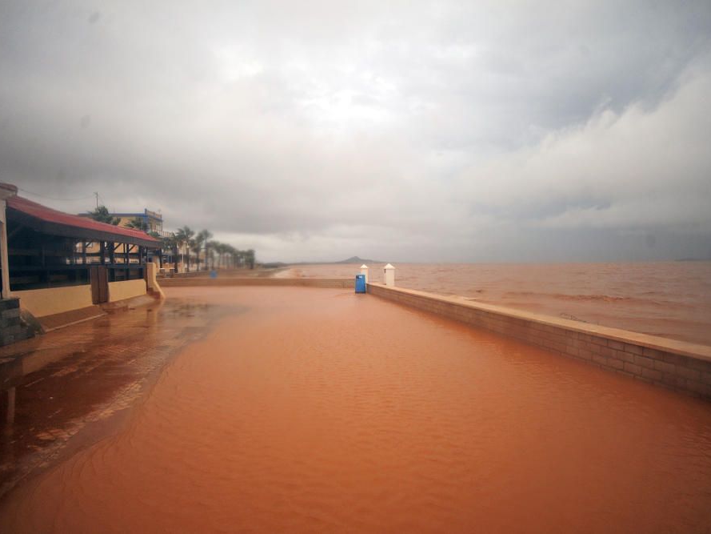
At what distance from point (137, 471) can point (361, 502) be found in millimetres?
2038

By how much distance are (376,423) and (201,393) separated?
2.61 meters

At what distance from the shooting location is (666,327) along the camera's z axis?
11012 mm

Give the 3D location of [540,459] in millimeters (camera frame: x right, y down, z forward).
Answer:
(1685, 1767, 2930)

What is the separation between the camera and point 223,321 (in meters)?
10.3

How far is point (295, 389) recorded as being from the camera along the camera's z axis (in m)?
4.72

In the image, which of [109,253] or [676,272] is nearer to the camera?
[109,253]

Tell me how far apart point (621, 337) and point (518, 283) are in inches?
1222

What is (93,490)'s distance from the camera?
8.50ft

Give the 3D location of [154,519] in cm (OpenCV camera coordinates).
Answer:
(-145, 182, 227)

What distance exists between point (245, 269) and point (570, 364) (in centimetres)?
7897

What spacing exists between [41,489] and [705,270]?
9011 centimetres

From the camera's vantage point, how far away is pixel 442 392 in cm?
454

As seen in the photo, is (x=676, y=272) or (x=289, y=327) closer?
(x=289, y=327)

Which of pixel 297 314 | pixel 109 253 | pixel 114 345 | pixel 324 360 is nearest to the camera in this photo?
pixel 324 360

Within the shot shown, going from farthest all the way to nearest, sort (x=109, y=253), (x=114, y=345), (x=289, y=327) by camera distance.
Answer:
(x=109, y=253) → (x=289, y=327) → (x=114, y=345)

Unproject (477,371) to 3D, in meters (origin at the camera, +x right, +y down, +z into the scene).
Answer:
(2.06, 1.77, 5.40)

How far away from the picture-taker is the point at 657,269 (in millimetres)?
70409

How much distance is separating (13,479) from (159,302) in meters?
14.8

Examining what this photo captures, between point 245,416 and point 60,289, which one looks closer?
point 245,416

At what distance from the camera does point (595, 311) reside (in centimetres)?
1483

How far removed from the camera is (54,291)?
31.4 ft

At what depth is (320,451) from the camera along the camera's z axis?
10.3 feet
